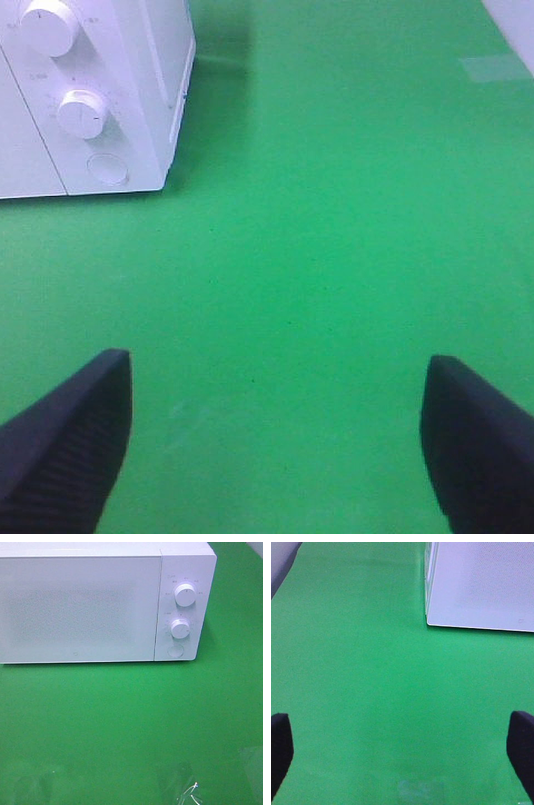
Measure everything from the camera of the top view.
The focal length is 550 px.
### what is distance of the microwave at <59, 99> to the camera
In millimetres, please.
448 mm

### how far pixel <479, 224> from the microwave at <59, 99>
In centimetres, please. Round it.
37 cm

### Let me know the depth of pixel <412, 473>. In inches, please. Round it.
14 in

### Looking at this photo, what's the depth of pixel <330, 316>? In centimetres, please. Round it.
43 cm

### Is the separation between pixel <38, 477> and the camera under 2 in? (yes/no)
No

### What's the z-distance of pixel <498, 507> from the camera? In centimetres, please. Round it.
9 cm

